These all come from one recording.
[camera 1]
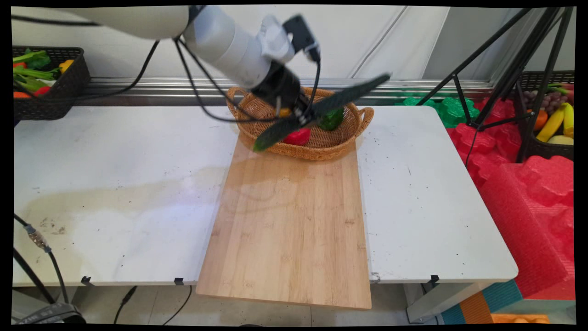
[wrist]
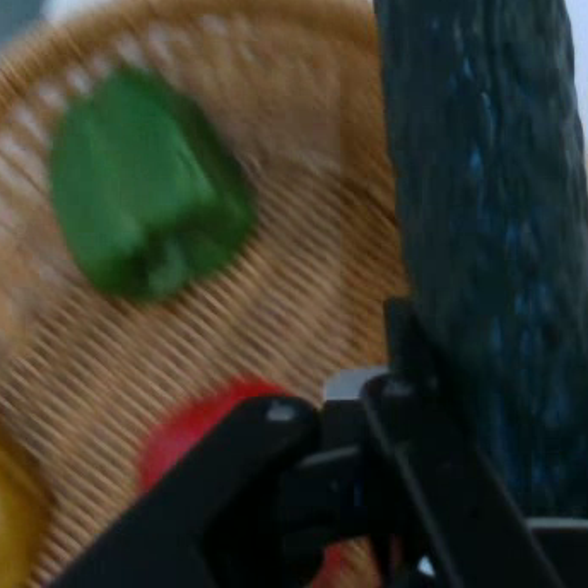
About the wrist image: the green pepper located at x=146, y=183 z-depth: 38.3 cm
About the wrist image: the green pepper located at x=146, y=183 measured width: 7.3 cm
